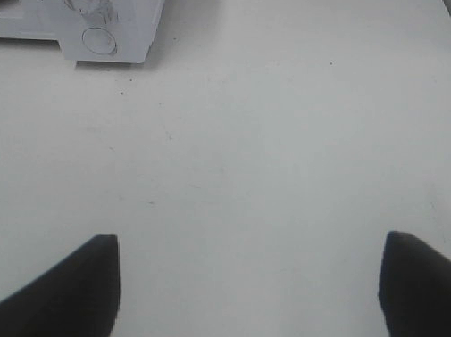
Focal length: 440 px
Along the gripper's own axes, the microwave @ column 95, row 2 is offset from the fingertips by 14.4 cm to the left, 5.0 cm up and 36.2 cm forward.
